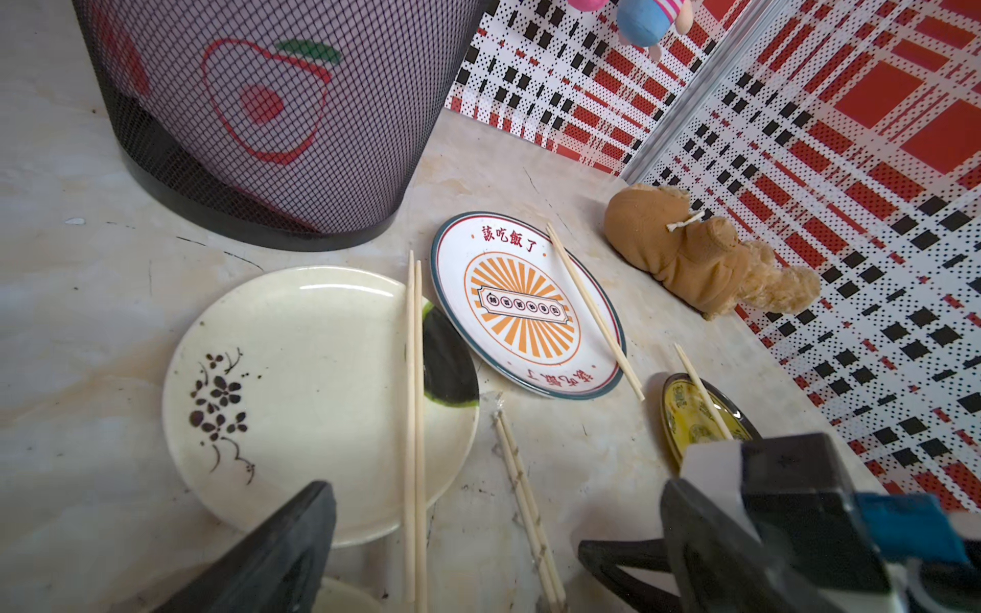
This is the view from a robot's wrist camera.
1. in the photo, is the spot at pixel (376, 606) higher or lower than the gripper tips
lower
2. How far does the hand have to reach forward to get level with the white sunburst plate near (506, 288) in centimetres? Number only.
23.4
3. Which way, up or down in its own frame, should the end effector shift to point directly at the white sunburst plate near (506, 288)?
down
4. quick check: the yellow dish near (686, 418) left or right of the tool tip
right
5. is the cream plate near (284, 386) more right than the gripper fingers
no
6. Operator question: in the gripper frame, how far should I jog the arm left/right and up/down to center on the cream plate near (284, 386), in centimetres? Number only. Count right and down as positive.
[-11.1, 3.0]
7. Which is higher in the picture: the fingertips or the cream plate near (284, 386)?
the cream plate near (284, 386)
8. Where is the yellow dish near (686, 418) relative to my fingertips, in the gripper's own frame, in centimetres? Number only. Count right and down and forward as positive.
[18.7, 15.9, 19.2]
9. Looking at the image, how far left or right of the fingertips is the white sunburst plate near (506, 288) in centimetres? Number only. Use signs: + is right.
1.0
